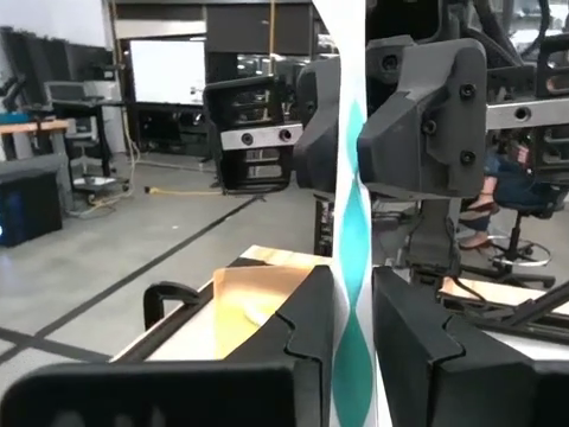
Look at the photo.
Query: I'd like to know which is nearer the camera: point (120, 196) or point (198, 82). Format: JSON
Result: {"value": "point (120, 196)"}
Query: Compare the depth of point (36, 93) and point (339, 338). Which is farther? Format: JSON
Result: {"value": "point (36, 93)"}
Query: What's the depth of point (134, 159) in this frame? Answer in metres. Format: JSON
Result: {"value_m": 5.52}
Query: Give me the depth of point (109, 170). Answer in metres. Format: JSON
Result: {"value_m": 4.67}
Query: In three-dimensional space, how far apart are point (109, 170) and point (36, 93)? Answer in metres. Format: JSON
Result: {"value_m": 1.15}
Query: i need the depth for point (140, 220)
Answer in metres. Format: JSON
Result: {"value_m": 3.58}
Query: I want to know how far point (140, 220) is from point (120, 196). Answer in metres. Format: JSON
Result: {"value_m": 0.77}
